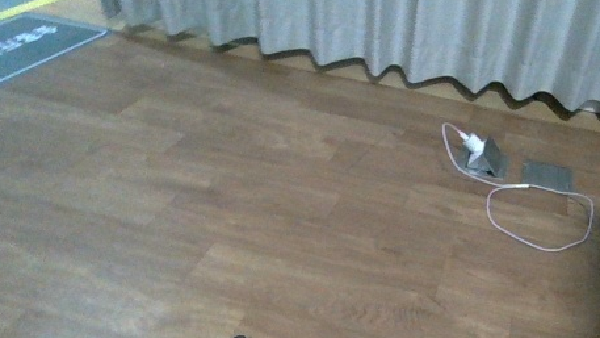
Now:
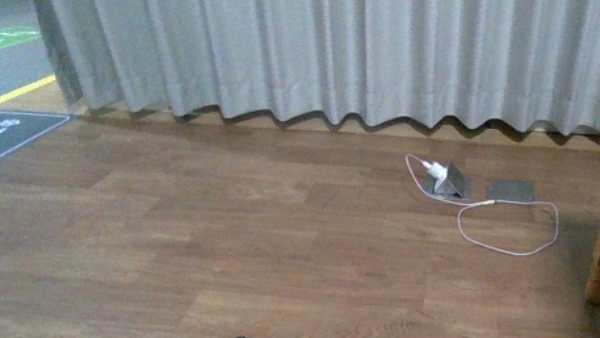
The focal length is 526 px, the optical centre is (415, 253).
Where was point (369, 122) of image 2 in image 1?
[411, 79]
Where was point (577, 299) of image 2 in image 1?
[597, 308]
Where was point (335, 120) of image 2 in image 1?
[376, 71]
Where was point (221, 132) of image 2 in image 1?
[257, 68]
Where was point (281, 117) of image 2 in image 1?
[320, 60]
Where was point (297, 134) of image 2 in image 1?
[334, 81]
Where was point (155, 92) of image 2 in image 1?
[195, 16]
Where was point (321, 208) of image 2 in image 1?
[347, 168]
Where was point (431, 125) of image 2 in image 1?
[475, 90]
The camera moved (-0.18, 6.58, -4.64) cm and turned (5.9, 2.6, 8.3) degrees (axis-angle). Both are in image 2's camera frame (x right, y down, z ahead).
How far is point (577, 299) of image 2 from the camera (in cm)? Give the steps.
Match in image 1: (597, 308)
Lens distortion: small
Without the rotation = (597, 308) rotated by (-5.9, -2.6, -8.3) degrees = (583, 337)
Parallax in y = 337 - 299 = 38 px
Pixels from centre = 337 - 253 = 84 px
Depth = (focal length * move down - pixels from centre * move ahead) / parallax = (526 * 6.58 - 84 * (-4.64)) / 38 = (3461.08 - (-389.76)) / 38 = 3850.84 / 38 = 101.3 cm
